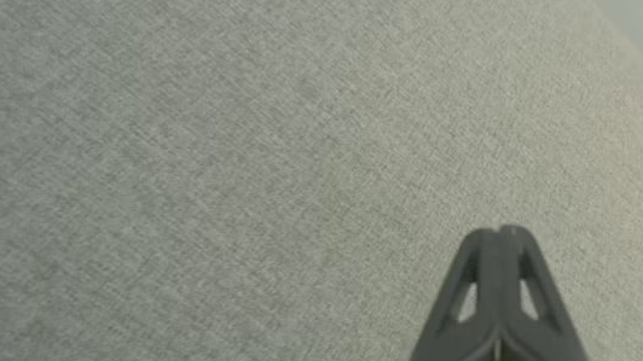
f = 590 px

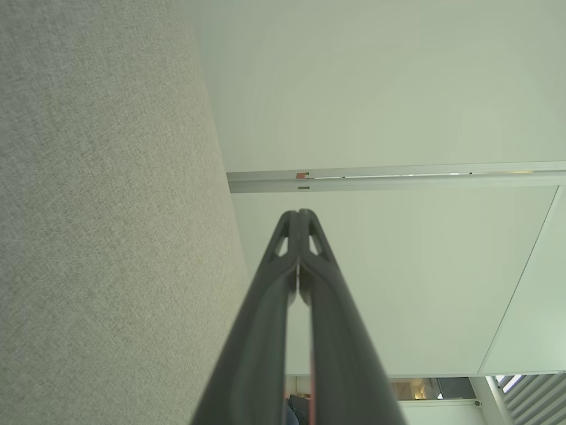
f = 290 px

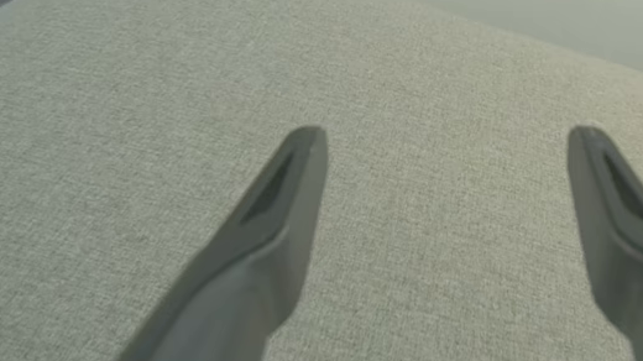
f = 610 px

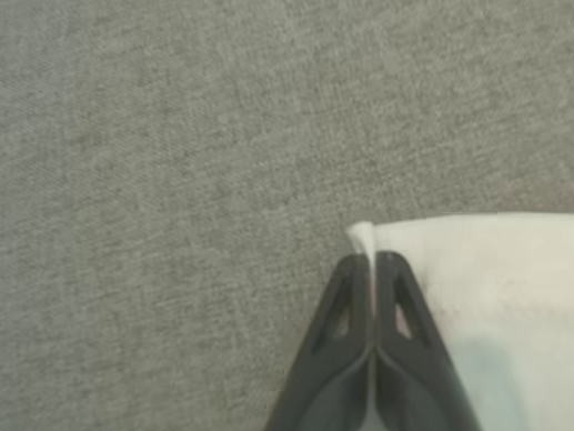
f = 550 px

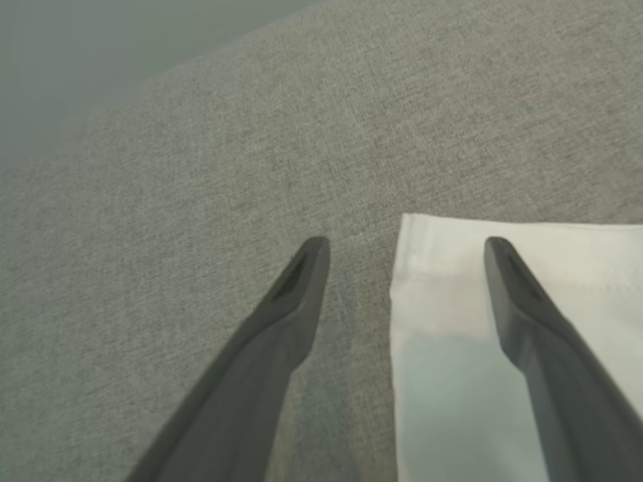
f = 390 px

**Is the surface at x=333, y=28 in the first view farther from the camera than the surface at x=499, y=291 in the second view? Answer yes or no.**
no

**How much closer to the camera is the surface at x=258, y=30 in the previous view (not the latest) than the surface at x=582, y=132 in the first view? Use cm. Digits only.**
16.1

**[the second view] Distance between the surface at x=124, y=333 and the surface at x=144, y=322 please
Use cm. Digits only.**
2.3

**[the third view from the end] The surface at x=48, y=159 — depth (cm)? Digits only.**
28.7

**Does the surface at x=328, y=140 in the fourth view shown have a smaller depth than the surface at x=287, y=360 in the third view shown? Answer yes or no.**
yes

